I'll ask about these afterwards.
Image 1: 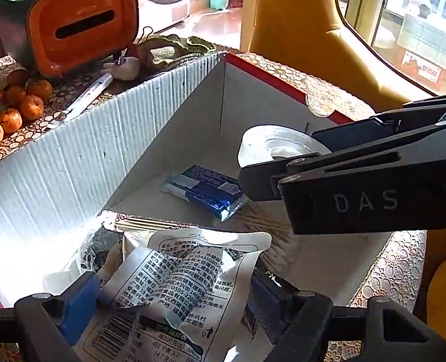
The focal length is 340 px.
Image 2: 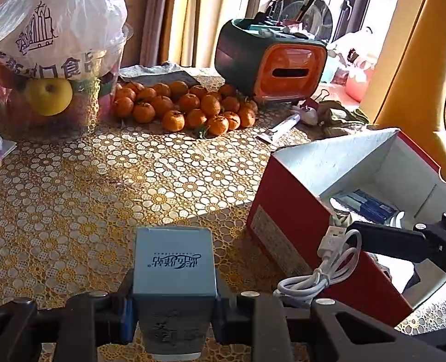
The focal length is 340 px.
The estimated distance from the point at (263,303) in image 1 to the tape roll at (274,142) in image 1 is 10 centimetres.
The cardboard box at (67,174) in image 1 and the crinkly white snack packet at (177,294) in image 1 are 16 centimetres apart.
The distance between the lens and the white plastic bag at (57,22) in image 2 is 34 centimetres.
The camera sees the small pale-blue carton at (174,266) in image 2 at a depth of 12 centimetres.
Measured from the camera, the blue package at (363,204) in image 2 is 46 centimetres away.
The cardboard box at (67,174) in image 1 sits 24 centimetres from the camera.
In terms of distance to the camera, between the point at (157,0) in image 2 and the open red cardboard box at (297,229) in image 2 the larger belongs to the point at (157,0) in image 2.
